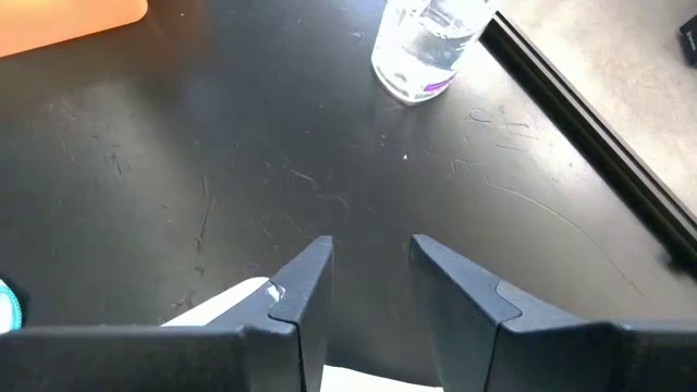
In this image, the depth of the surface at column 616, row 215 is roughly 33.7 centimeters.
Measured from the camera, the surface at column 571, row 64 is 161.4 centimeters away.
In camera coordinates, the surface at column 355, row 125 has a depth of 33.2 centimeters.
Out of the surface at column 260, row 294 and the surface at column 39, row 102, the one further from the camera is the surface at column 39, row 102.
